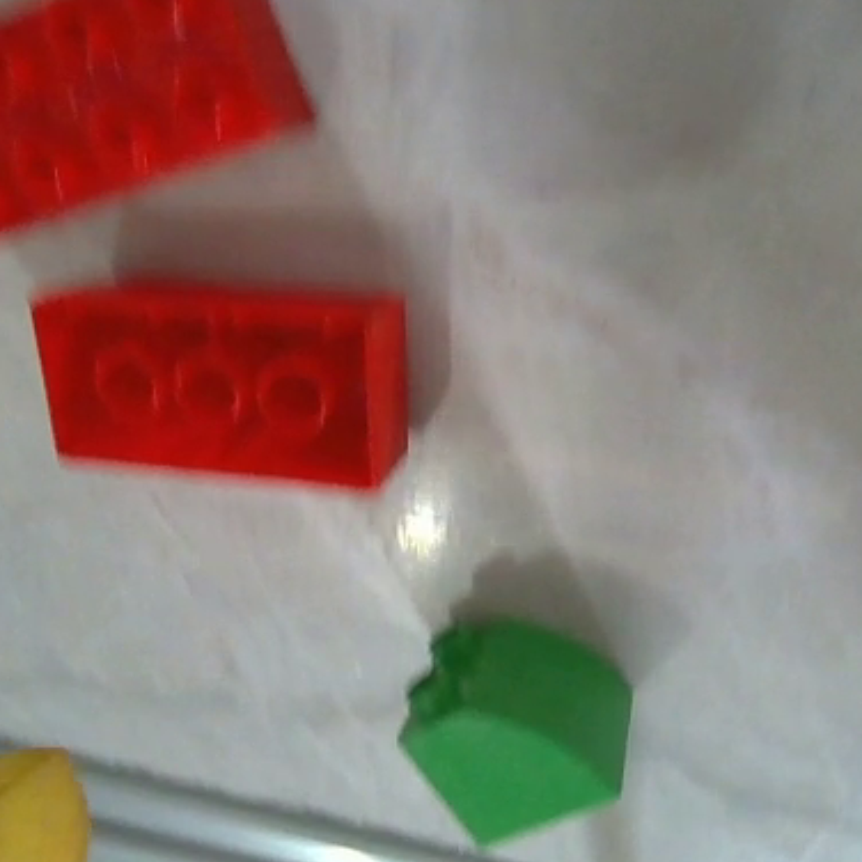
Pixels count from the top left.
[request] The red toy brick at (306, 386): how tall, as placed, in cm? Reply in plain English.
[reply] I'd say 2.2 cm.
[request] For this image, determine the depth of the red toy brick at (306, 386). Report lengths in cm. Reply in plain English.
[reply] 15.7 cm or so.
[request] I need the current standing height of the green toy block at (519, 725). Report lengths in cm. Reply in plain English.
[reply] It's 3.1 cm tall.
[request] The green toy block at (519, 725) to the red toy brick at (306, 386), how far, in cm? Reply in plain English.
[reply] Straight line: 7.1 cm.
